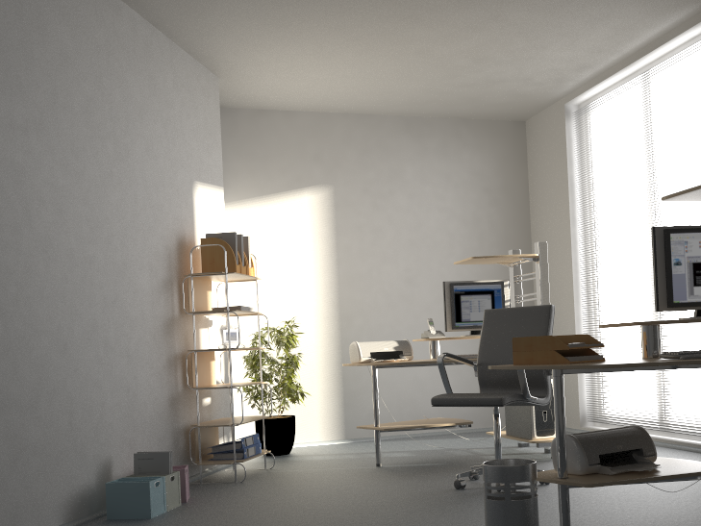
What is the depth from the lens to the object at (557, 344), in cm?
355.6
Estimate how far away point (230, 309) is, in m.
5.966
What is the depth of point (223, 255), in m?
5.777
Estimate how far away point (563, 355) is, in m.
3.526
